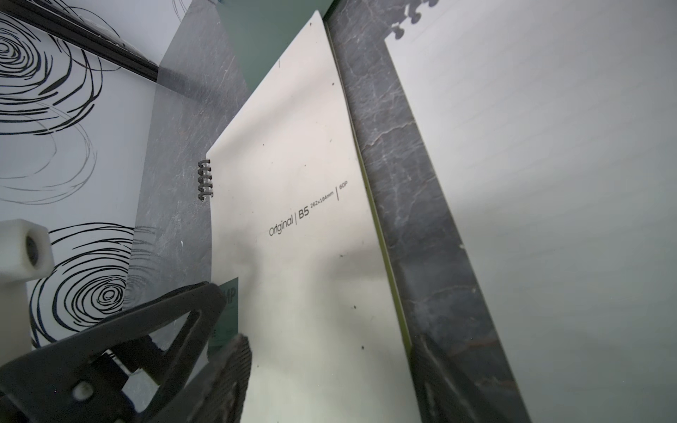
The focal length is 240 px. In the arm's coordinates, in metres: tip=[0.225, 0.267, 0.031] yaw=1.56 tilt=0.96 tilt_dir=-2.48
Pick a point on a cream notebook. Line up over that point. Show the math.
Cream notebook: at (294, 238)
Spot straight below the gripper: (366, 334)
Gap right in the image ≈ -0.050 m
Gap up in the image ≈ 0.046 m
Image right, in the arm's axes = (cos(yaw), sin(yaw)) = (cos(1.56), sin(1.56)) = (0.011, 1.000)
Image up, in the arm's axes = (-sin(yaw), cos(yaw)) = (-1.000, 0.011)
Move = gap right × image right + gap up × image up = -0.050 × (0.011, 1.000) + 0.046 × (-1.000, 0.011) = (-0.047, -0.049) m
Target = tip + move = (0.225, 0.267) + (-0.047, -0.049) = (0.178, 0.218) m
Distance to move = √((-0.047)² + (-0.049)²) = 0.068 m
Already lined up (within 0.02 m)? 0.068 ≥ 0.02, so no
